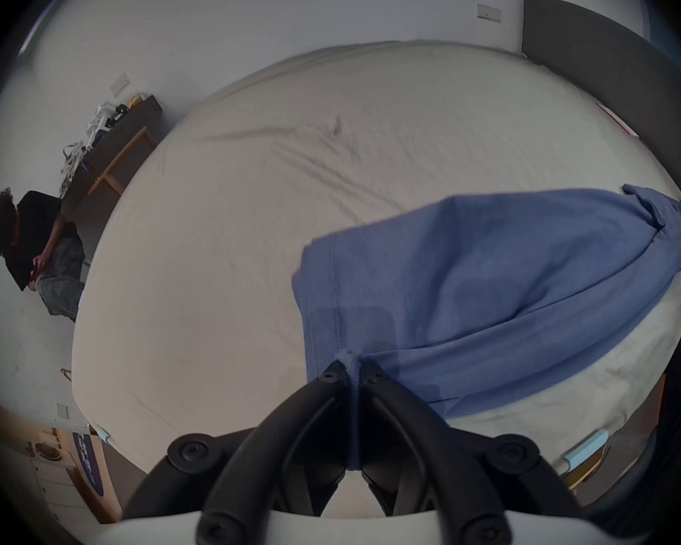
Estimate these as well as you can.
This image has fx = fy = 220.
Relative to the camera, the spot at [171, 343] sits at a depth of 19 cm.
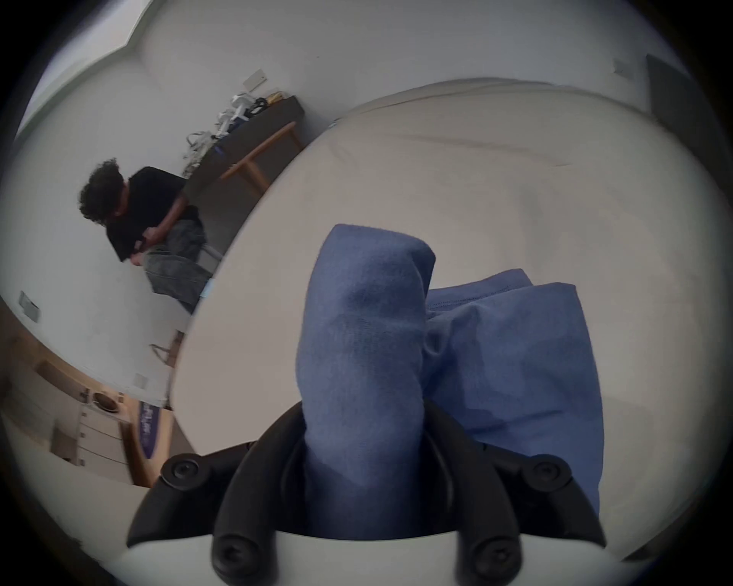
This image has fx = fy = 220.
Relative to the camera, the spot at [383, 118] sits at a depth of 57 cm.
